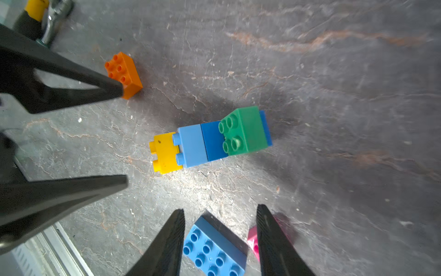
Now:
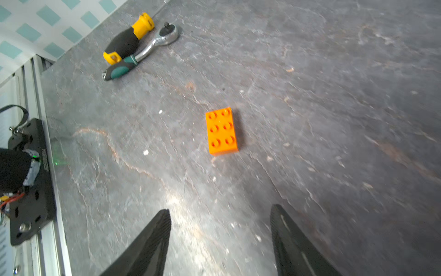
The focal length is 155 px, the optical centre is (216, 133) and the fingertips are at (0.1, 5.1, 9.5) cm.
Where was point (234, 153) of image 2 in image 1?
[140, 90]
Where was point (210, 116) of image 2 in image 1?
[107, 65]
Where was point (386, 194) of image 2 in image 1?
[243, 73]
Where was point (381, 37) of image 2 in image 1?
out of view
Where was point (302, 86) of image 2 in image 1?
[177, 9]
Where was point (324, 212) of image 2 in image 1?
[205, 106]
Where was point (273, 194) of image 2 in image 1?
[172, 108]
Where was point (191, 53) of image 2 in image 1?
[87, 16]
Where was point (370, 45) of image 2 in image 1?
out of view
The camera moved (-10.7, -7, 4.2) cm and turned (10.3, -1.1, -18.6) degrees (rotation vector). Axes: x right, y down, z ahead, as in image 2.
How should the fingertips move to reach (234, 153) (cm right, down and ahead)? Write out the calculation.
Same point in image 1: (140, 90)
Lens distortion: small
Corrected for the turn = (140, 90) rotated by (-10.3, 1.1, 18.6) degrees = (159, 99)
Disparity in x = 159 - 234 = -75 px
Pixels from centre = 159 - 216 = -57 px
Depth = (focal length × move right - pixels from centre × move ahead) / disparity = (155 × (-10.7) - (-57) × 4.2) / (-75) = (-1658.5 - (-239.4)) / (-75) = -1419.1 / (-75) = 18.9 cm
Right of the camera ≈ 2.2 cm
Down from the camera ≈ 2.2 cm
Offset = (right, down, depth) - fingertips = (2.2, 2.2, 18.9) - (0.1, 5.1, 9.5) = (2.1, -2.9, 9.4) cm
Would closing now pinch that exact spot? no
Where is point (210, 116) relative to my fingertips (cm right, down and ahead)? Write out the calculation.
Same point in image 1: (107, 65)
Lens distortion: small
Corrected for the turn = (107, 65) rotated by (-10.3, 1.1, 18.6) degrees = (140, 69)
Disparity in x = 140 - 210 = -70 px
Pixels from centre = 140 - 216 = -76 px
Depth = (focal length × move right - pixels from centre × move ahead) / disparity = (155 × (-10.7) - (-76) × 4.2) / (-70) = (-1658.5 - (-319.2)) / (-70) = -1339.3 / (-70) = 19.1 cm
Right of the camera ≈ -0.8 cm
Down from the camera ≈ -1.9 cm
Offset = (right, down, depth) - fingertips = (-0.8, -1.9, 19.1) - (0.1, 5.1, 9.5) = (-0.9, -7.0, 9.6) cm
Would closing now pinch that exact spot? no
